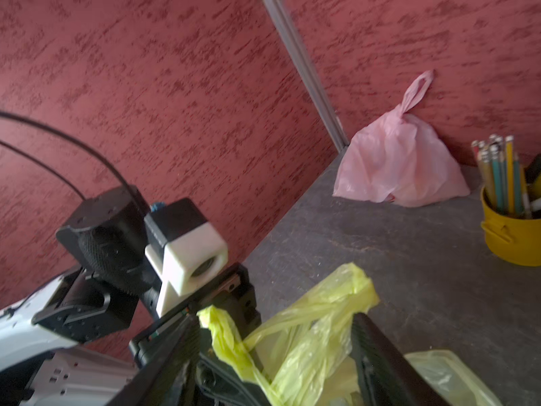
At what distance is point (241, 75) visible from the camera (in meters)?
0.631

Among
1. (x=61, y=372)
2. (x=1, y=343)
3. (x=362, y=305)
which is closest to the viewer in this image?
(x=362, y=305)

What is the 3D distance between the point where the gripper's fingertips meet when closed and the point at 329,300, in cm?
6.0

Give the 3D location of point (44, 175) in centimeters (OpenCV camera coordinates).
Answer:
(-50.2, -5.7, 50.8)

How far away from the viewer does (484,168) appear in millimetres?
326

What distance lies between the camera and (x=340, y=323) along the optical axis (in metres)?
0.133

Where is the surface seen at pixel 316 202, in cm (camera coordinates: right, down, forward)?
(14.8, -0.1, 73.2)

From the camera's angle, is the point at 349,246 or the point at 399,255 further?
the point at 349,246

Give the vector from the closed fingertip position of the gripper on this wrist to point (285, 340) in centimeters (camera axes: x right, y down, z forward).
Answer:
(0.9, 3.5, 5.4)

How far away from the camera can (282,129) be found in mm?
738

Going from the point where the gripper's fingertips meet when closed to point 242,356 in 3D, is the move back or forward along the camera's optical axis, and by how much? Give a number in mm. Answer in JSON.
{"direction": "forward", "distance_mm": 54}

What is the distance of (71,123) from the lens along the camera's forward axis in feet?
1.645

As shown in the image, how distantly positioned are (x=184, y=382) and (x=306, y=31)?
729mm

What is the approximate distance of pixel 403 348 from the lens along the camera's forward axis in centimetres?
38.8

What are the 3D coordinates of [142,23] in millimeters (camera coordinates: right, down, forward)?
(-285, -373, 502)

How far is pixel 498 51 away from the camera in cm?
34.2

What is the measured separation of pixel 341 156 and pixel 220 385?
2.432ft

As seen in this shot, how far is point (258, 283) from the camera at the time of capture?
0.665 m

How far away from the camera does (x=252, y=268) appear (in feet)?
2.353

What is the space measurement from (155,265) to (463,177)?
0.571 meters

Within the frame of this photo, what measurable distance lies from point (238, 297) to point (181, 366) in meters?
0.129

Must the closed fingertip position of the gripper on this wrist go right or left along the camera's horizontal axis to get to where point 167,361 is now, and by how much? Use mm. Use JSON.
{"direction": "left", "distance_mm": 33}

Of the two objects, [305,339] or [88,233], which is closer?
[305,339]

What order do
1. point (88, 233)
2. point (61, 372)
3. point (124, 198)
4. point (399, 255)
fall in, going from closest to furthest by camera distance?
point (88, 233), point (124, 198), point (61, 372), point (399, 255)

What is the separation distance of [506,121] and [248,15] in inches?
24.12

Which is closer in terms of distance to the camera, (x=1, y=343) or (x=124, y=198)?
(x=124, y=198)

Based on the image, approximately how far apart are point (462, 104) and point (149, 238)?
1.896 ft
